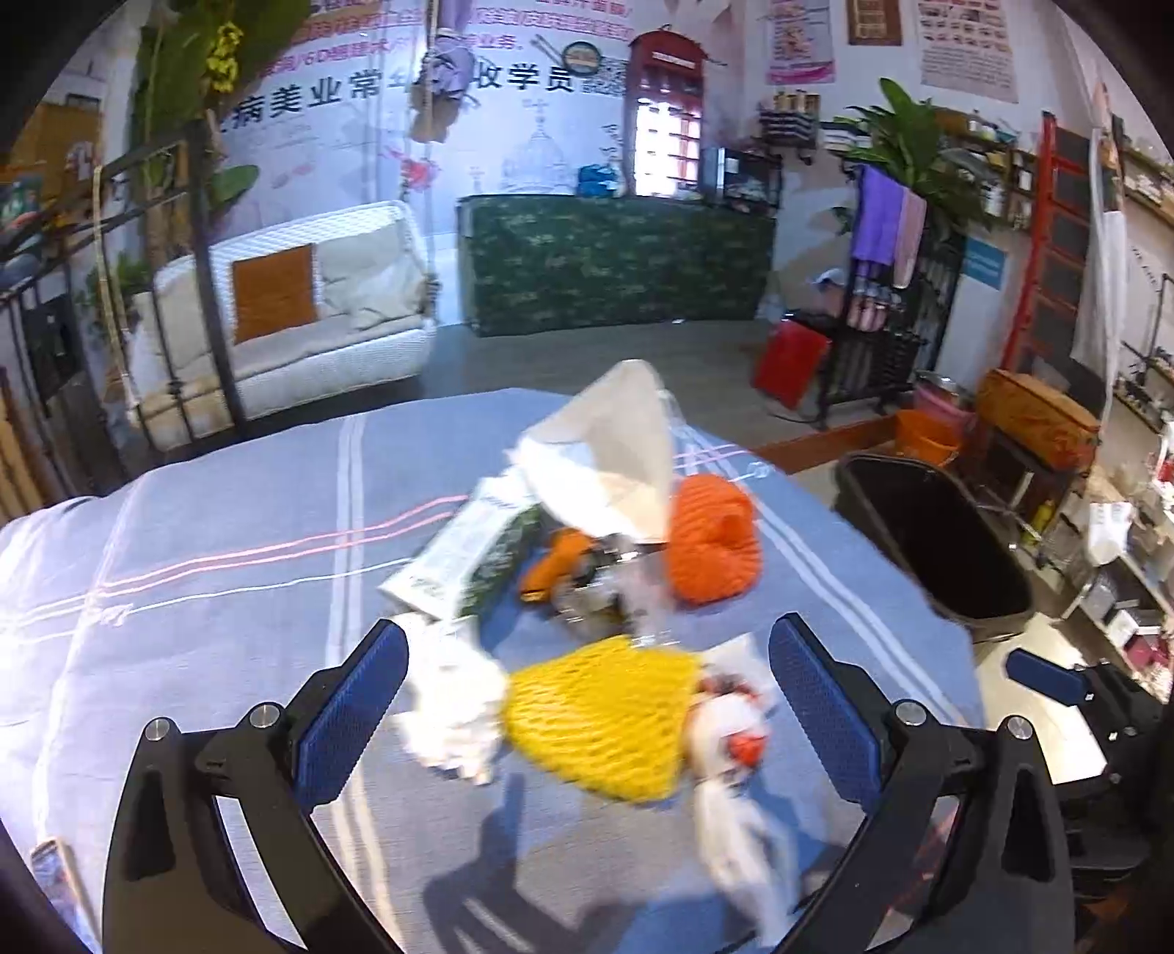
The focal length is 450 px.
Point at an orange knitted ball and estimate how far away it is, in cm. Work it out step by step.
Location: (711, 555)
Edges: (698, 474), (720, 599)
Size in pixels = √((720 - 698)² + (599 - 474)²) = 127 px
Physical size ≈ 7.6 cm
Depth = focal length · physical size / size in pixels = 450 · 7.6 / 127 = 26.9 cm
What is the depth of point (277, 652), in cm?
21.2
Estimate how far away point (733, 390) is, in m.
1.739
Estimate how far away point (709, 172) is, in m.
2.205
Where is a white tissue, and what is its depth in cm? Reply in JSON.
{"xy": [450, 730], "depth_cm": 16.4}
